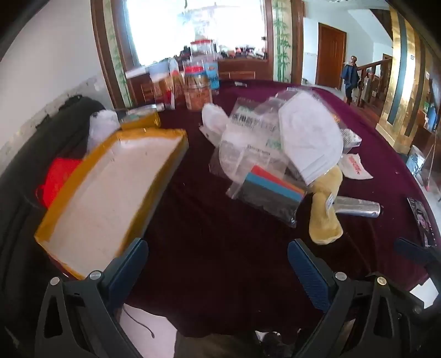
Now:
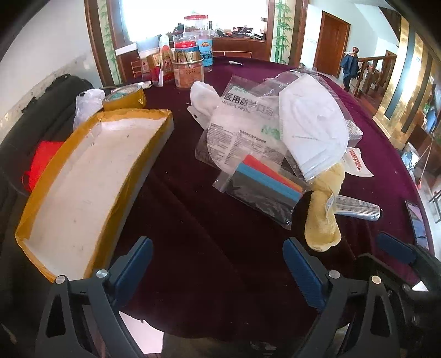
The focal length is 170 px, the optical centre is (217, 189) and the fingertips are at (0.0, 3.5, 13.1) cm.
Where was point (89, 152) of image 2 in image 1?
[110, 167]
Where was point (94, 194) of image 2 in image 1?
[117, 203]
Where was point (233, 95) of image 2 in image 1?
[240, 115]
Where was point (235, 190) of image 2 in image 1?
[245, 196]
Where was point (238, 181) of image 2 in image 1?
[247, 188]
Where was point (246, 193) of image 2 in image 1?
[255, 198]
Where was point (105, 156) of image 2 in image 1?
[126, 171]
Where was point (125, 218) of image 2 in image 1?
[147, 223]
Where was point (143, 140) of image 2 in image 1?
[162, 157]
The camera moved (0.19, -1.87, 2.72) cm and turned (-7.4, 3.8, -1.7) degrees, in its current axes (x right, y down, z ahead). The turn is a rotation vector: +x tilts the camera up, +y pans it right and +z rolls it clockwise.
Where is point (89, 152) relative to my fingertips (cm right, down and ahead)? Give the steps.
Same point in image 1: (110, 167)
Lens distortion: too large to triangulate
Depth ≈ 23.2 cm
Right of the camera ≈ -22.7 cm
Down from the camera ≈ -6.6 cm
Offset = (right, down, depth) - fingertips = (-22.7, -6.6, 23.2) - (0.0, 3.5, 13.1) = (-22.7, -10.1, 10.1) cm
Between the fingers? no
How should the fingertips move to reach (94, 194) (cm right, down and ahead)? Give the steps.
Same point in image 1: (117, 203)
Lens distortion: noticeable, but triangulation still works here
Without the rotation = (117, 203) rotated by (7.4, -3.8, 1.7) degrees = (101, 178)
Parallax in y = 178 - 194 = -16 px
Pixels from centre = 178 - 189 = -11 px
Depth = (focal length × move down - pixels from centre × move ahead) / parallax = (170 × (-1.87) - (-11) × 2.72) / (-16) = (-317.9 - (-29.92)) / (-16) = -287.98 / (-16) = 18.0 cm
Right of the camera ≈ -16.3 cm
Down from the camera ≈ 0.6 cm
Offset = (right, down, depth) - fingertips = (-16.3, 0.6, 18.0) - (0.0, 3.5, 13.1) = (-16.3, -2.9, 4.9) cm
Between the fingers? no
